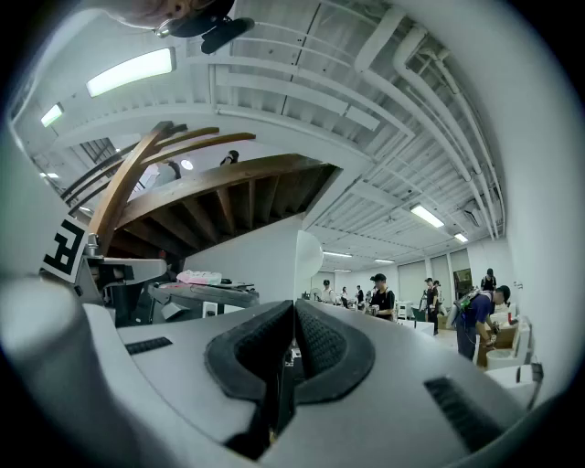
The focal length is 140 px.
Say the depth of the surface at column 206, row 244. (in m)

Around 1.86 metres

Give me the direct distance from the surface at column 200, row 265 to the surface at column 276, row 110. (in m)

Around 2.21 metres

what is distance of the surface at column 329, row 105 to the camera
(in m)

Around 0.78 metres

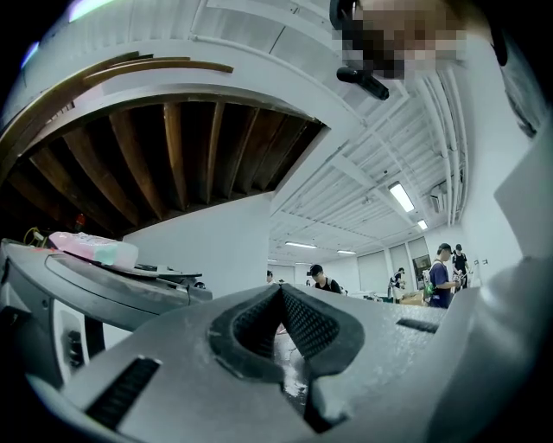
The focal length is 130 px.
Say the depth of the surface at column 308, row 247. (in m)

Around 4.43 metres

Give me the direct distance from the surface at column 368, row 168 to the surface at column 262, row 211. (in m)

Around 1.77 metres

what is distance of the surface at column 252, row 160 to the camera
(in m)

Around 1.28 metres

